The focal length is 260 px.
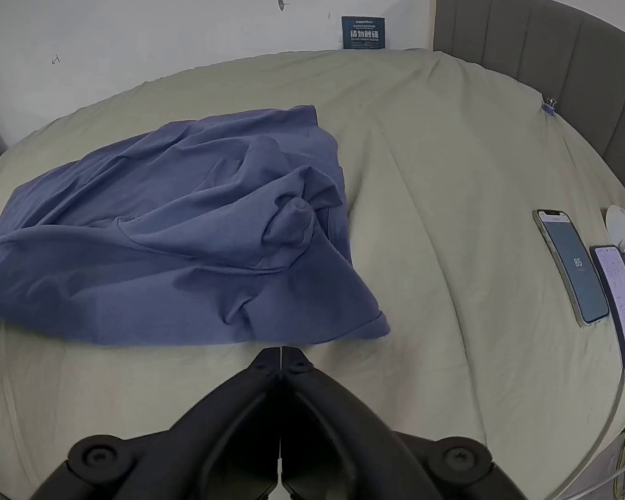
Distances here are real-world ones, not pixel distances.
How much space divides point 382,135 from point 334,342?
0.28m

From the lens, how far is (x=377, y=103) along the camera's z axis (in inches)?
15.35

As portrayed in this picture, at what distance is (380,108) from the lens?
379 mm

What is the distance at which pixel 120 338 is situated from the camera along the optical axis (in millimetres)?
164

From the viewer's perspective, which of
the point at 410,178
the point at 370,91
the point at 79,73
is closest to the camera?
the point at 410,178

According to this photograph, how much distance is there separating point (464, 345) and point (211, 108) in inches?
20.16

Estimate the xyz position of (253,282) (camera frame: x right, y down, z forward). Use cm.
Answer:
(-4.1, 2.3, 17.7)

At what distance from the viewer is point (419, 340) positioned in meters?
0.17

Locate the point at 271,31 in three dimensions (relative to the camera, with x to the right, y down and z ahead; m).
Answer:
(-0.128, -0.820, 0.753)

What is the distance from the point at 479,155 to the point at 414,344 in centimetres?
28.2

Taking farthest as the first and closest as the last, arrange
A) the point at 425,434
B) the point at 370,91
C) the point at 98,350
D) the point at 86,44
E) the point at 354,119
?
the point at 86,44, the point at 370,91, the point at 354,119, the point at 98,350, the point at 425,434

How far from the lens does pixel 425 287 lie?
0.20 m

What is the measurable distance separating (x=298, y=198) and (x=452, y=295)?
0.14 meters

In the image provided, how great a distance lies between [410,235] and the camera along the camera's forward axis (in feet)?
0.75

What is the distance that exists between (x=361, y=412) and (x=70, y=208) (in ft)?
1.34

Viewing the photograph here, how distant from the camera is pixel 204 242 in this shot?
0.17 metres

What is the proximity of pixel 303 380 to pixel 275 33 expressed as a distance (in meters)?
1.10

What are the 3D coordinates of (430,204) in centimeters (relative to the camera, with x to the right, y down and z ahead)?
(12.1, -4.5, 25.0)

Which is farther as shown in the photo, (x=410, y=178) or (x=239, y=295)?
(x=410, y=178)

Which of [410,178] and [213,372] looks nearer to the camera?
[213,372]

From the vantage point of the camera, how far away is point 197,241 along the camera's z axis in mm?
174

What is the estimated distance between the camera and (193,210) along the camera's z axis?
20.2cm

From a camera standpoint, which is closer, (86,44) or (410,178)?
(410,178)
